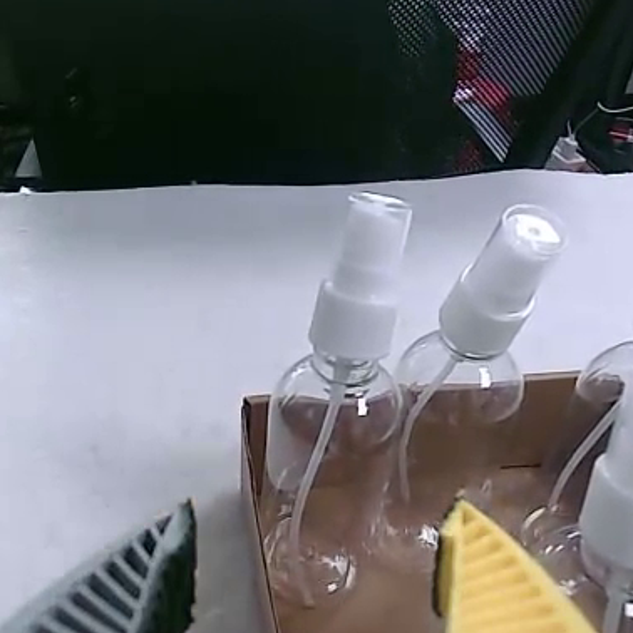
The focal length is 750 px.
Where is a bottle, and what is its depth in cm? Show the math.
Location: (335, 404)
Edges: (276, 386), (401, 413)
Span in the image = √((401 - 276)² + (413 - 386)²) = 128 px
Actual span ≈ 3.9 cm
Distance = focal length × actual span / span in the image = 750 × 3.9 / 128 = 22.9 cm
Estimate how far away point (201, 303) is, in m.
0.427
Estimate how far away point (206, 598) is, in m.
0.289
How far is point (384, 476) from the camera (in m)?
0.252
